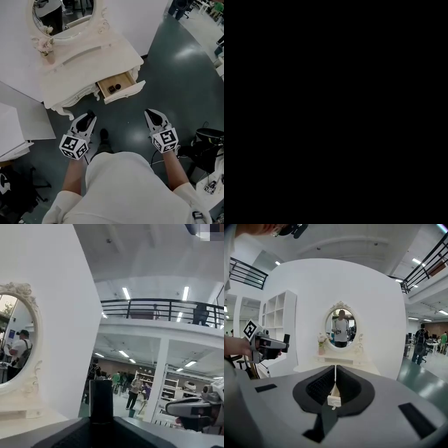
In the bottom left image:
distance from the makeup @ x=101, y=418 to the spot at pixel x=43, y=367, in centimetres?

Approximately 85.0 cm.

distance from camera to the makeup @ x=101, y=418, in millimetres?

Approximately 86 mm.

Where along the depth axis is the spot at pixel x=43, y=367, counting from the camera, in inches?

The depth is 29.3 in.

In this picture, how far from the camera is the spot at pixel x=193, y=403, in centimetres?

21.5 cm, roughly.

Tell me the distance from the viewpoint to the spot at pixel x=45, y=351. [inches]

Estimated at 30.4 in.

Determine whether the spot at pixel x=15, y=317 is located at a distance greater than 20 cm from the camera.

yes

